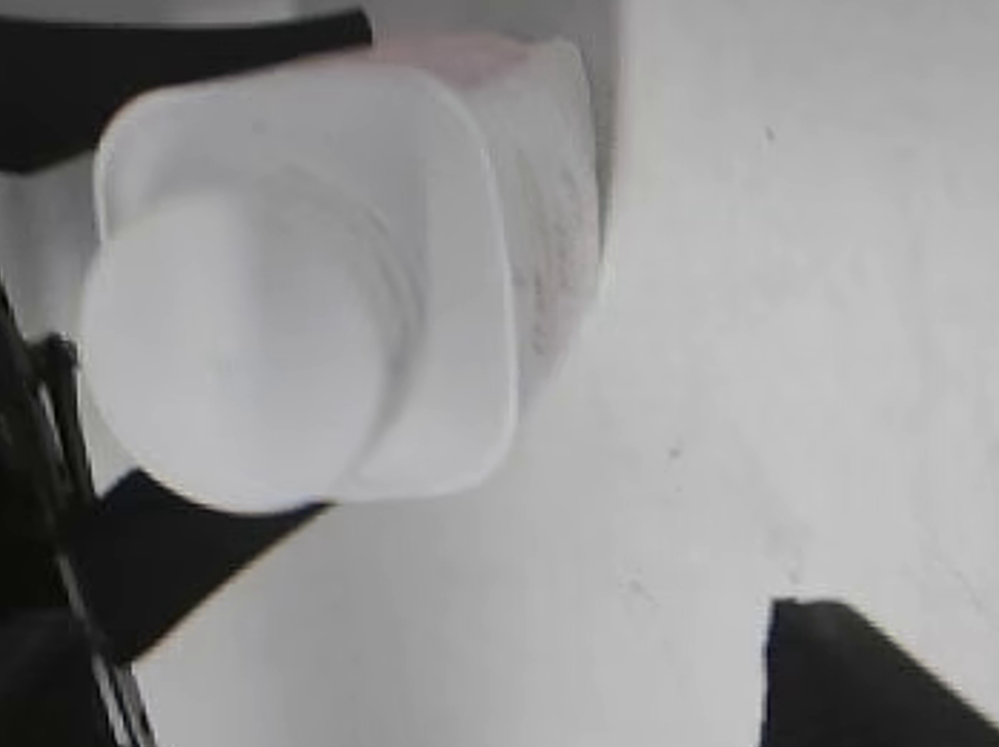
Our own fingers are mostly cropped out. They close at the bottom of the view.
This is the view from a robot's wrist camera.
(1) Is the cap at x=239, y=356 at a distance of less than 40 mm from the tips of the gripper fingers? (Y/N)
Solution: N.
